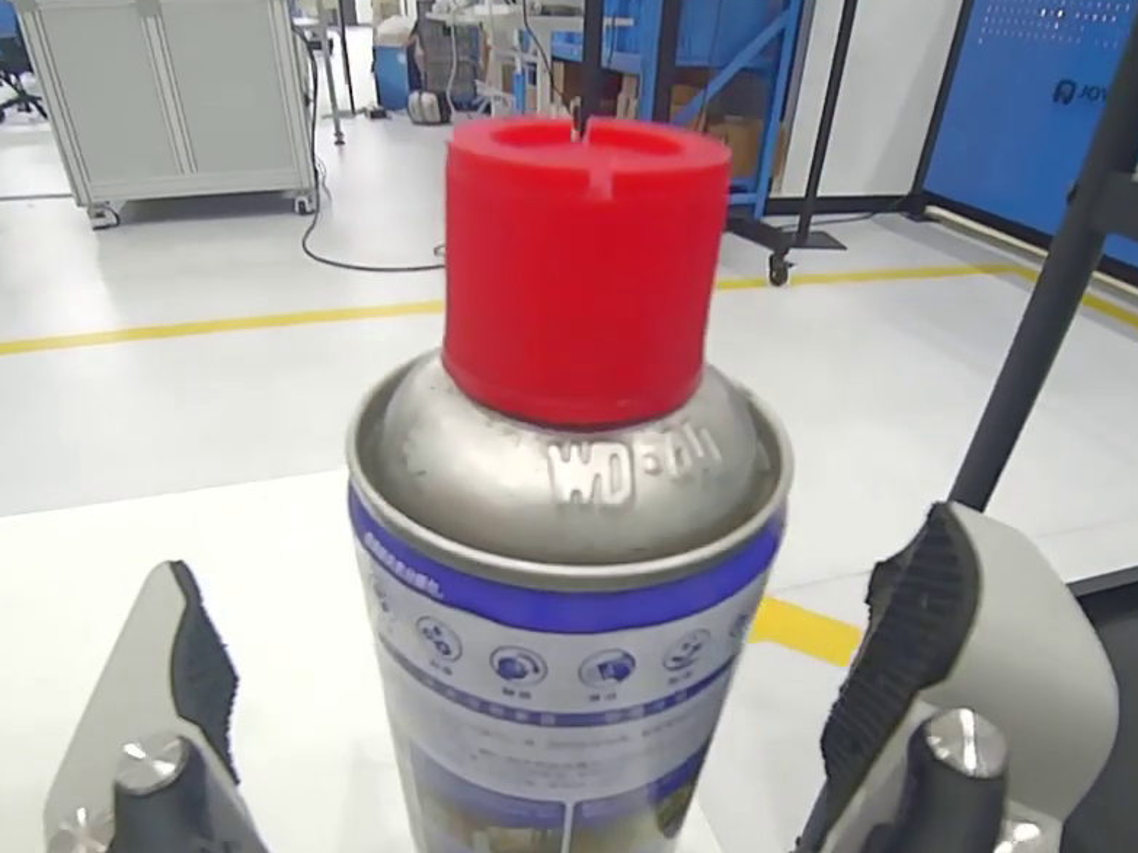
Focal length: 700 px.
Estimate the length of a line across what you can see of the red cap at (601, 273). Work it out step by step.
Real size ≈ 3.1 cm
Opposite edges: (447, 269), (714, 276)
Size in the image = sqrt((714 - 447)^2 + (276 - 269)^2) = 267 px
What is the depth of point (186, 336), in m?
1.939
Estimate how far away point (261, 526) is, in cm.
31.5
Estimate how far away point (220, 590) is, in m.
0.281
